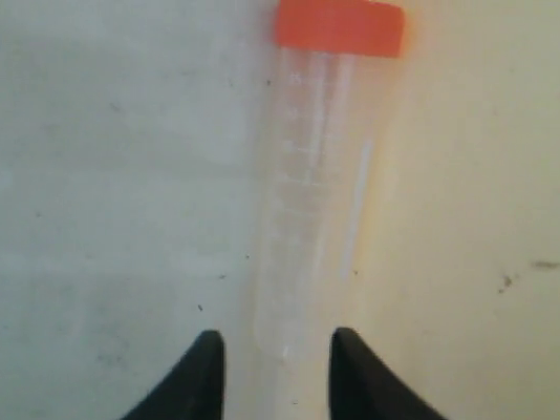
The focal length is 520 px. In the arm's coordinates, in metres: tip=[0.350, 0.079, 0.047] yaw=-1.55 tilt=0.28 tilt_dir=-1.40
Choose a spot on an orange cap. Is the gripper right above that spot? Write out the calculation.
Orange cap: at (354, 26)
Where the gripper would land: (232, 282)
Gap right in the image ≈ 0.026 m
Gap up in the image ≈ 0.076 m
Image right, in the arm's axes = (cos(yaw), sin(yaw)) = (cos(-1.55), sin(-1.55)) = (0.021, -1.000)
Image up, in the arm's axes = (-sin(yaw), cos(yaw)) = (1.000, 0.021)
Move = gap right × image right + gap up × image up = 0.026 × (0.021, -1.000) + 0.076 × (1.000, 0.021) = (0.077, -0.024) m
Target = tip + move = (0.350, 0.079) + (0.077, -0.024) = (0.427, 0.055) m
Distance to move = √(0.077² + (-0.024)²) = 0.081 m
Lined up (within 0.02 m)? 0.081 ≥ 0.02, so no
